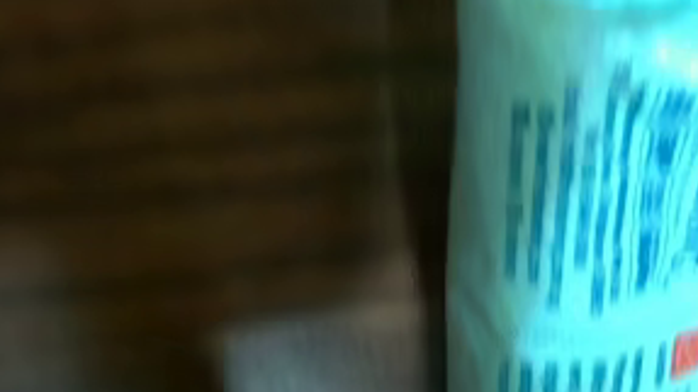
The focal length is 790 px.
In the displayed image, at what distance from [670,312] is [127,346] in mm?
66

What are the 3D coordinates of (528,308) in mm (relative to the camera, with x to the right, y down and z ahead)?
(21, 13, 91)

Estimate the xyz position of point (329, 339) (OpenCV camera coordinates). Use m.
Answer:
(-0.002, 0.018, 0.100)

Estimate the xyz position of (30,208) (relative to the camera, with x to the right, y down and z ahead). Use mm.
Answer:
(-35, 1, 89)

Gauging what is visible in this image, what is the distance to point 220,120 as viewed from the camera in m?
0.090

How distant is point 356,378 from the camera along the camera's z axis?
102mm

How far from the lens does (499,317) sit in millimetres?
94

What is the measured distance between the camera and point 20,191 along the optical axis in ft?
0.288

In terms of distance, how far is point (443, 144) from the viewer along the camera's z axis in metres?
0.096

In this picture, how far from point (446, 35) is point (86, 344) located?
0.056m

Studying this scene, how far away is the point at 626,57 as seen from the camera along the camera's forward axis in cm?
8.2

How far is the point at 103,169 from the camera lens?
0.292 ft

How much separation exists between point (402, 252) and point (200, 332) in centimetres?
2.7

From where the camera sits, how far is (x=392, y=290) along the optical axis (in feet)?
0.327

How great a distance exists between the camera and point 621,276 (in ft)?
0.296

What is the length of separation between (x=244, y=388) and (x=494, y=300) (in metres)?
0.034
